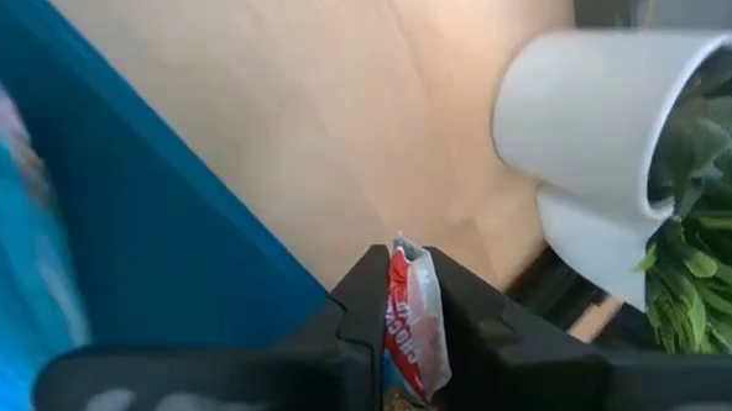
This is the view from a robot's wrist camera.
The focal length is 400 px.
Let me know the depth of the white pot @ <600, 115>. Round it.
0.16 m

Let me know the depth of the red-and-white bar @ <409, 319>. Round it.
0.08 m

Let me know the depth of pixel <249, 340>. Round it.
0.17 m

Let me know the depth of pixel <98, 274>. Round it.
0.13 m

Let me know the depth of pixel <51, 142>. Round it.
0.11 m

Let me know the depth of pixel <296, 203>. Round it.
0.16 m

